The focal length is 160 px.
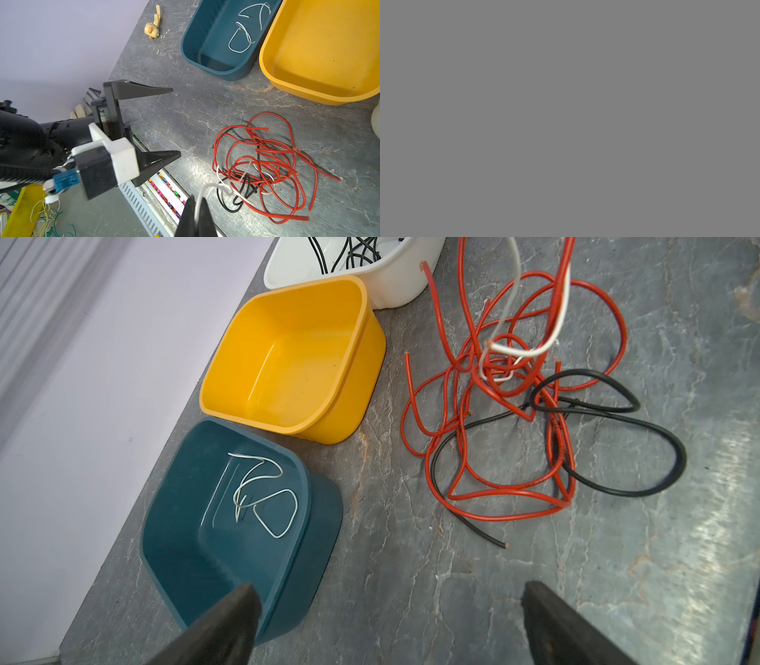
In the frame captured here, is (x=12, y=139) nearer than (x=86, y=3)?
Yes

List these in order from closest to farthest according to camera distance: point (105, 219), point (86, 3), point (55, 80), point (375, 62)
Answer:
point (375, 62)
point (105, 219)
point (86, 3)
point (55, 80)

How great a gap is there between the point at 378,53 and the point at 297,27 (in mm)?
127

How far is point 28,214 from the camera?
1.927 feet

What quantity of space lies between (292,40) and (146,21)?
455 millimetres

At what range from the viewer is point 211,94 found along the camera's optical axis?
0.37 metres

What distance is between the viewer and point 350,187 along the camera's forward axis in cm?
22.9

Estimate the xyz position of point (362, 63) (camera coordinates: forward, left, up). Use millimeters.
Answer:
(242, -276, 83)

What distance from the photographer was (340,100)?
201 millimetres

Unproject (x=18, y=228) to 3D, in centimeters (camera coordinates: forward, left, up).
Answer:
(57.9, 59.4, -35.8)

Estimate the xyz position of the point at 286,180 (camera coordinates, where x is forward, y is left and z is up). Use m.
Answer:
(0.270, -0.167, -0.100)

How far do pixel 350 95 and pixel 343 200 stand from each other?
15.2 cm

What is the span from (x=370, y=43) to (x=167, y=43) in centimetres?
43.3

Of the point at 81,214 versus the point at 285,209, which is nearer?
the point at 285,209

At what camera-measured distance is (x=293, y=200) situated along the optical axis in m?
0.26

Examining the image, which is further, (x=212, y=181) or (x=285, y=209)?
(x=212, y=181)

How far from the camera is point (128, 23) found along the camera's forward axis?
23.46 inches

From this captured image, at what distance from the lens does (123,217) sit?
0.43 meters

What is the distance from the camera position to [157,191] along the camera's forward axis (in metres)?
0.40

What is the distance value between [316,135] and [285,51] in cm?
15.8

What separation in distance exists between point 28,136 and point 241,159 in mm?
307

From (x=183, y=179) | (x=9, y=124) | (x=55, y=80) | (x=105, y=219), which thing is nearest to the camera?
(x=9, y=124)

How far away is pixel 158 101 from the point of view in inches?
17.58
